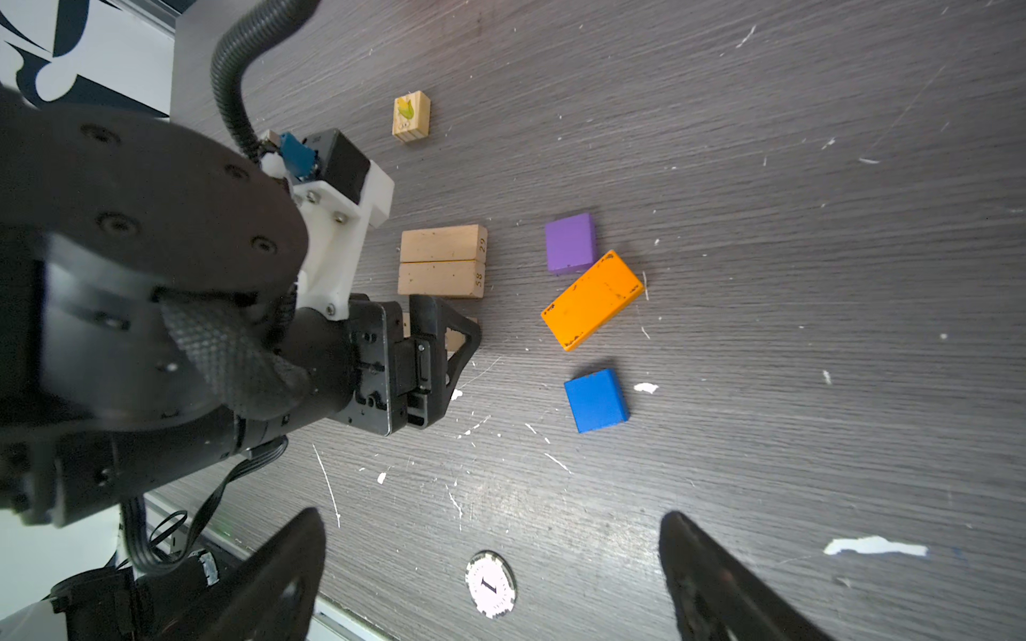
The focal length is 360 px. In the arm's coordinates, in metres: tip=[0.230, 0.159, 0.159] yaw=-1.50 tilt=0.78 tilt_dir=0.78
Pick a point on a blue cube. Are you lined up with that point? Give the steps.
Blue cube: at (596, 399)
Spot straight below the gripper: (619, 434)
Offset right in the picture ≈ -0.009 m
Offset up in the picture ≈ 0.020 m
Picture right, in the arm's axes = (cos(yaw), sin(yaw)) = (cos(-1.50), sin(-1.50)) = (0.071, -0.997)
Picture up, in the arm's axes = (-sin(yaw), cos(yaw)) = (0.997, 0.071)
Move = offset right × picture right + offset up × picture up = -0.009 × (0.071, -0.997) + 0.020 × (0.997, 0.071) = (0.019, 0.010) m
Goal = tip + move = (0.230, 0.159) + (0.019, 0.010) = (0.249, 0.169) m
Distance to move = √(0.019² + 0.010²) = 0.021 m
Lined up (within 0.02 m)? 0.021 ≥ 0.02, so no
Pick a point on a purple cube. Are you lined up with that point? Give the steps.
Purple cube: at (570, 242)
Spot straight below the gripper: (619, 434)
Offset right in the picture ≈ -0.021 m
Offset up in the picture ≈ 0.111 m
Picture right, in the arm's axes = (cos(yaw), sin(yaw)) = (cos(-1.50), sin(-1.50)) = (0.071, -0.997)
Picture up, in the arm's axes = (-sin(yaw), cos(yaw)) = (0.997, 0.071)
Move = offset right × picture right + offset up × picture up = -0.021 × (0.071, -0.997) + 0.111 × (0.997, 0.071) = (0.109, 0.029) m
Goal = tip + move = (0.230, 0.159) + (0.109, 0.029) = (0.339, 0.188) m
Distance to move = √(0.109² + 0.029²) = 0.113 m
Lined up (within 0.02 m)? 0.113 ≥ 0.02, so no
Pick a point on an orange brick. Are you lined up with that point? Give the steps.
Orange brick: at (593, 299)
Spot straight below the gripper: (619, 434)
Offset right in the picture ≈ -0.009 m
Offset up in the picture ≈ 0.076 m
Picture right, in the arm's axes = (cos(yaw), sin(yaw)) = (cos(-1.50), sin(-1.50)) = (0.071, -0.997)
Picture up, in the arm's axes = (-sin(yaw), cos(yaw)) = (0.997, 0.071)
Move = offset right × picture right + offset up × picture up = -0.009 × (0.071, -0.997) + 0.076 × (0.997, 0.071) = (0.075, 0.014) m
Goal = tip + move = (0.230, 0.159) + (0.075, 0.014) = (0.305, 0.173) m
Distance to move = √(0.075² + 0.014²) = 0.076 m
Lined up (within 0.02 m)? 0.076 ≥ 0.02, so no
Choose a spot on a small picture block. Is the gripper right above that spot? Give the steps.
Small picture block: at (412, 116)
Spot straight below the gripper: (619, 434)
Offset right in the picture ≈ -0.153 m
Offset up in the picture ≈ 0.232 m
Picture right, in the arm's axes = (cos(yaw), sin(yaw)) = (cos(-1.50), sin(-1.50)) = (0.071, -0.997)
Picture up, in the arm's axes = (-sin(yaw), cos(yaw)) = (0.997, 0.071)
Move = offset right × picture right + offset up × picture up = -0.153 × (0.071, -0.997) + 0.232 × (0.997, 0.071) = (0.220, 0.169) m
Goal = tip + move = (0.230, 0.159) + (0.220, 0.169) = (0.450, 0.328) m
Distance to move = √(0.220² + 0.169²) = 0.277 m
Lined up (within 0.02 m)? 0.277 ≥ 0.02, so no
